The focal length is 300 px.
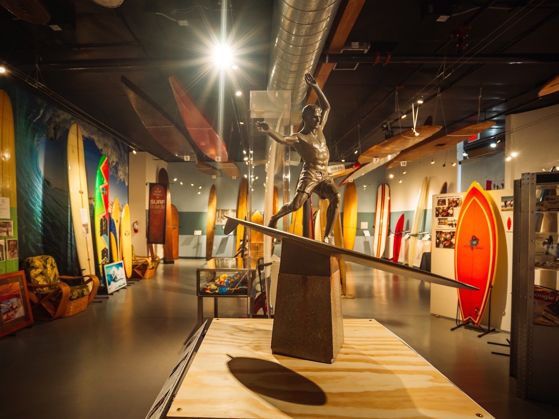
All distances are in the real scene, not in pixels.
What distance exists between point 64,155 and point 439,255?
22.7ft

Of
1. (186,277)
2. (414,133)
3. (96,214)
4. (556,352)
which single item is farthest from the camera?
(186,277)

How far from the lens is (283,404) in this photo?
835 millimetres

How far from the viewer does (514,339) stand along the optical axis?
280cm

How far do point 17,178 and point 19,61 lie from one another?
1720mm

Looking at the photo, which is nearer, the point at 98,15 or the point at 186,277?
the point at 98,15

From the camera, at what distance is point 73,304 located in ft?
15.0

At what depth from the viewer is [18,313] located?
13.0 feet

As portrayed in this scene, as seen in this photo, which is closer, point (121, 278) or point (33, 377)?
point (33, 377)

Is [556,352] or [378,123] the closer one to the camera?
[556,352]

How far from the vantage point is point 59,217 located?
18.2 feet

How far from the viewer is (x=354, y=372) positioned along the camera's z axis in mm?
1019

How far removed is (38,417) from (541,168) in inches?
297

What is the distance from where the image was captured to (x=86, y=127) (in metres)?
6.45

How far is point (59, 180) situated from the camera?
18.2ft

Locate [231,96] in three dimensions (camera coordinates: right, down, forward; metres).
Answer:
(-0.87, -2.04, 5.32)

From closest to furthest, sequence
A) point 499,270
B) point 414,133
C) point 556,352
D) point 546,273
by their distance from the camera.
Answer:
point 556,352 < point 546,273 < point 499,270 < point 414,133

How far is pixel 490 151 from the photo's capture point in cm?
766

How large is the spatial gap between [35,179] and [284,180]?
4.29 metres

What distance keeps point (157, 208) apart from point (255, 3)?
20.8ft

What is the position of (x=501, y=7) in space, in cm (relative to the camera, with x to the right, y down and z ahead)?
(243, -220, 322)

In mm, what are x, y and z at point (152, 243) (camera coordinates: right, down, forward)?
(-3575, 953, 8289)

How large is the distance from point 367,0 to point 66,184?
5.96m
